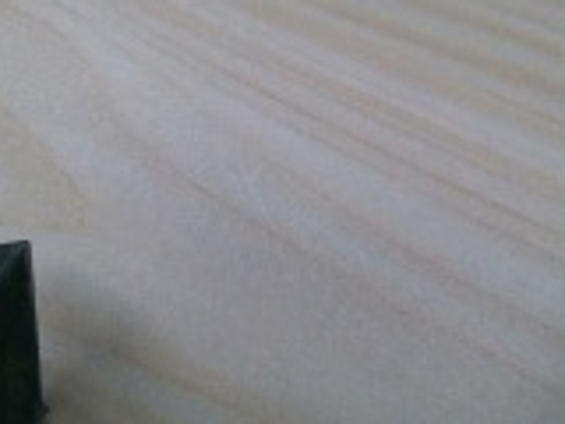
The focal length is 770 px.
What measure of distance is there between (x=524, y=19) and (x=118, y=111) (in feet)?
0.234

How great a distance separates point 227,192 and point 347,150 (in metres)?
0.020

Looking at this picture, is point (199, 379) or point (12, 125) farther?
point (12, 125)

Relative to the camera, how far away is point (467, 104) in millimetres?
125

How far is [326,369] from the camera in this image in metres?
0.103

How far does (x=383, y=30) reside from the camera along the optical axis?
0.435 ft

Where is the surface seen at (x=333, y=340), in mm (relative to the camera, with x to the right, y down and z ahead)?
(7, 18, 105)

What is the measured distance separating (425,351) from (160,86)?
0.060 meters

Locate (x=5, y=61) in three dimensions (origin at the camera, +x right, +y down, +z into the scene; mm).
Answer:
(-47, -25, 129)

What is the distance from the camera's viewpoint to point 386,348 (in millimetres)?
104

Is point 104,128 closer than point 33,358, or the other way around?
point 33,358

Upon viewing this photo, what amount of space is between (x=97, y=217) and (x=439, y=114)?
5.6 centimetres

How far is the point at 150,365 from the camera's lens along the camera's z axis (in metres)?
0.102

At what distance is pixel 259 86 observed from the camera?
0.126m

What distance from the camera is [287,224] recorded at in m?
0.114

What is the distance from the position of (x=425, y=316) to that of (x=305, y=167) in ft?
0.096

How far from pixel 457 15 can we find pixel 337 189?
0.042m

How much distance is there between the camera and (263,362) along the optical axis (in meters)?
0.103

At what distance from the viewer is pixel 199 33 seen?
0.433 ft

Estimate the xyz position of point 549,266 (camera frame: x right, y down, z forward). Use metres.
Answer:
(0.038, 0.008, 0.111)
